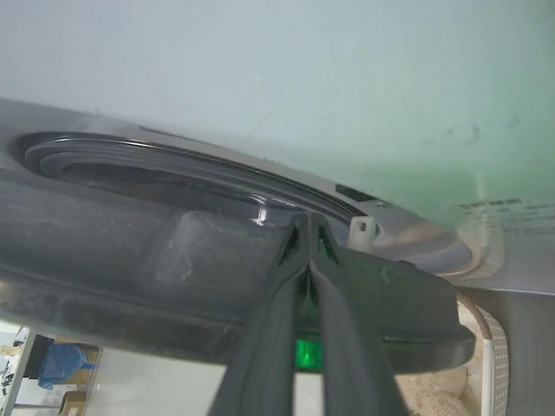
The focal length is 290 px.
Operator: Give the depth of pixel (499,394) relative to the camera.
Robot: 38.5 centimetres.
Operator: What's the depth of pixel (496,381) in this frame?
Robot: 38.6 centimetres.
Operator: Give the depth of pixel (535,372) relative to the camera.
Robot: 38.9 centimetres.
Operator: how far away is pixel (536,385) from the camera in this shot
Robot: 38.4 centimetres.
